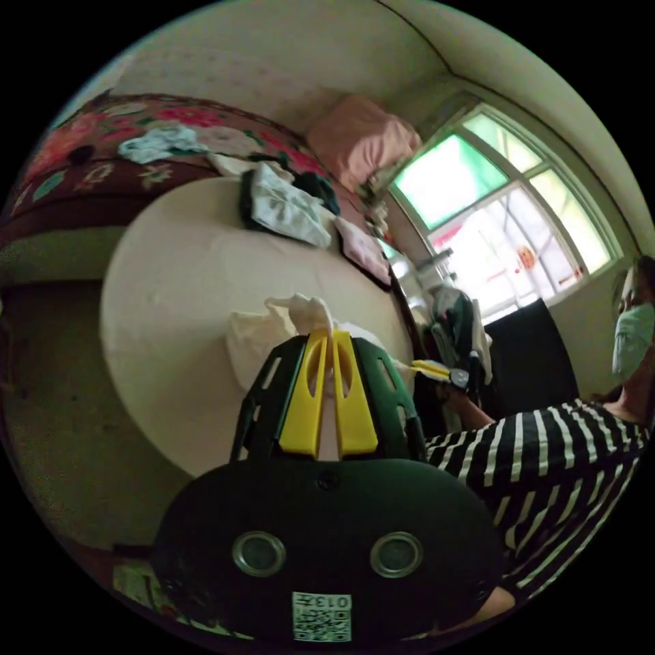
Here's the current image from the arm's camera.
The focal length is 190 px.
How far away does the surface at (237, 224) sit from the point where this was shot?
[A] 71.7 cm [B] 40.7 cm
B
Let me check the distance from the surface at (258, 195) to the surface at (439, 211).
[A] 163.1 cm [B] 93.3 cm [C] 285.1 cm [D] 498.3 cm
A
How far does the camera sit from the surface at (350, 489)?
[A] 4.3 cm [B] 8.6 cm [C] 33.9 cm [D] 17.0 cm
A
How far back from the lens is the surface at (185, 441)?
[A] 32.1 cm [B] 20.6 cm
B
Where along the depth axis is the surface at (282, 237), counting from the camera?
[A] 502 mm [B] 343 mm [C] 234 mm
A
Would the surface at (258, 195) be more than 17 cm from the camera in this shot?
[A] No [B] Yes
B
